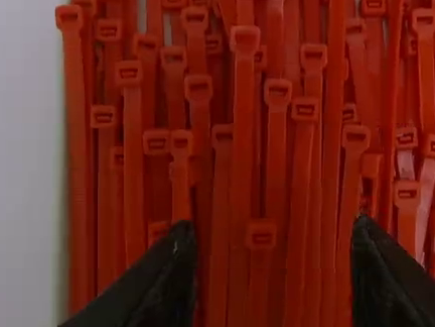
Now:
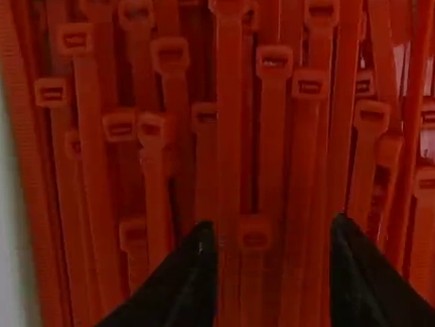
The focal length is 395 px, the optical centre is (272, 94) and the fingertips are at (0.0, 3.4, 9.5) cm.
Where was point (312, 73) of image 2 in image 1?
[307, 99]
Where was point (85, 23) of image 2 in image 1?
[136, 61]
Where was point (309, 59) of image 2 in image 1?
[305, 91]
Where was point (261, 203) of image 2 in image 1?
[267, 208]
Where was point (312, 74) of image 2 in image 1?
[307, 100]
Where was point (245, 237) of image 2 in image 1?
[253, 235]
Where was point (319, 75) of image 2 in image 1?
[313, 100]
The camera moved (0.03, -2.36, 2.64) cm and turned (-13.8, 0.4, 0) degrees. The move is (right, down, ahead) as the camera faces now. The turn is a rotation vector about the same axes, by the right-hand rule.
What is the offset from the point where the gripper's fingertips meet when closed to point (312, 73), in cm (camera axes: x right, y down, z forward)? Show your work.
In image 1: (307, 99)
Lens distortion: small
With the camera's turn undone = (307, 99) rotated by (13.8, -0.4, 0) degrees = (305, 2)
Shift in y = 2 - 73 = -71 px
Pixels from centre = 2 - 94 = -92 px
Depth = (focal length * move down - pixels from centre * move ahead) / shift = (395 * (-2.36) - (-92) * 2.64) / (-71) = (-932.2 - (-242.88)) / (-71) = -689.32 / (-71) = 9.7 cm
Right of the camera = (x - centre x) * depth / focal length = (312 - 272) * 9.7 / 395 = 1.0 cm
Down from the camera = (y - centre y) * depth / focal length = (73 - 94) * 9.7 / 395 = -0.5 cm
From the fingertips = (right, down, depth) - fingertips = (1.0, -0.5, 9.7) - (0.0, 3.4, 9.5) = (1.0, -3.9, 0.2) cm
Between the fingers? no
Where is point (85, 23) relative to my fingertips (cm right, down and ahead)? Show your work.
In image 1: (136, 61)
Lens distortion: small
With the camera's turn undone = (136, 61) rotated by (13.8, -0.4, 0) degrees = (126, -39)
Shift in y = -39 - 23 = -62 px
Pixels from centre = -39 - 94 = -133 px
Depth = (focal length * move down - pixels from centre * move ahead) / shift = (395 * (-2.36) - (-133) * 2.64) / (-62) = (-932.2 - (-351.12)) / (-62) = -581.08 / (-62) = 9.4 cm
Right of the camera = (x - centre x) * depth / focal length = (85 - 272) * 9.4 / 395 = -4.5 cm
Down from the camera = (y - centre y) * depth / focal length = (23 - 94) * 9.4 / 395 = -1.7 cm
From the fingertips = (right, down, depth) - fingertips = (-4.5, -1.7, 9.4) - (0.0, 3.4, 9.5) = (-4.5, -5.1, -0.1) cm
Between the fingers? no
